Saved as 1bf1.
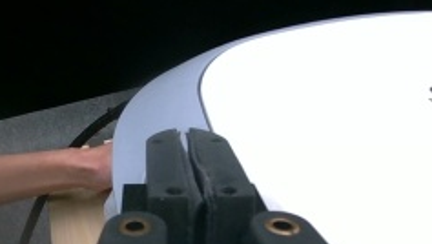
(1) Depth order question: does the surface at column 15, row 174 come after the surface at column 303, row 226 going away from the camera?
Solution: Yes
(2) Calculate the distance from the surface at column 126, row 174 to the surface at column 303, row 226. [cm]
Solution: 7.1 centimeters
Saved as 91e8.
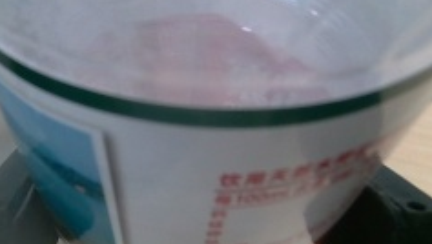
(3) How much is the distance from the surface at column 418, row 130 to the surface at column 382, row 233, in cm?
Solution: 36.0 centimeters
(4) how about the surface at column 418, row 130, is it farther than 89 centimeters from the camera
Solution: No
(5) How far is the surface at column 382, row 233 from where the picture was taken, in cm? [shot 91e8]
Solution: 7.9 centimeters
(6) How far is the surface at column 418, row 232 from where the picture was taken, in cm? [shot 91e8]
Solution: 7.6 centimeters
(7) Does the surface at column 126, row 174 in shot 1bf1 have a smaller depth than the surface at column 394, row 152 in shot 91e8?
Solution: Yes
